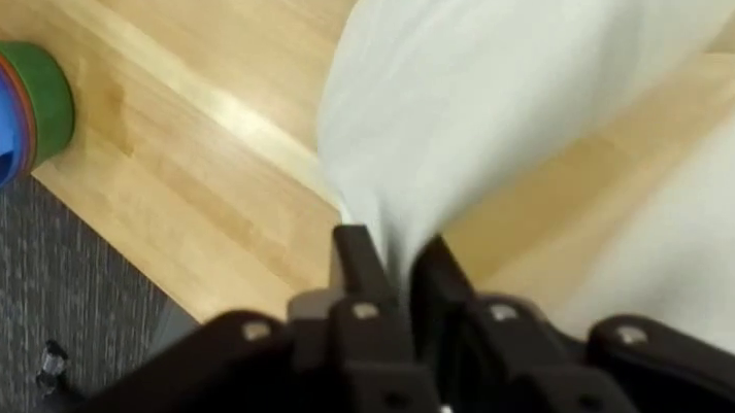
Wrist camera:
(1) Could you estimate how far the bag located at (519, 30) is from the camera (centimetres)?
Solution: 16.7cm
(2) Which sits further from the lens, pixel (486, 178) or the table located at (210, 1)?
Solution: The table located at (210, 1)
(3) distance camera pixel (61, 55)
Use centimetres.
Solution: 58.1cm
(4) How far into the scene is pixel (121, 76), counting from the camera (centimetres)?
Solution: 55.5cm
(5) Distance to pixel (55, 227) exceeds distance to pixel (420, 384) by how much (centimetres)?
Solution: 228.7cm
(6) Distance of pixel (467, 100) from the lens (centimetres)?
Solution: 16.5cm
